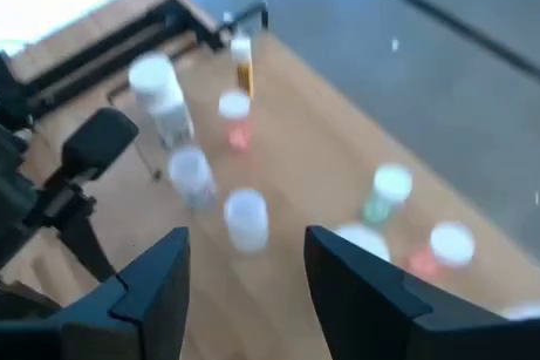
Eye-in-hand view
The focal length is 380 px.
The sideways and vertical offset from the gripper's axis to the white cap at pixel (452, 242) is 14.3cm right and 7.1cm down.
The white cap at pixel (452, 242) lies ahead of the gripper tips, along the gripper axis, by 12.1cm.
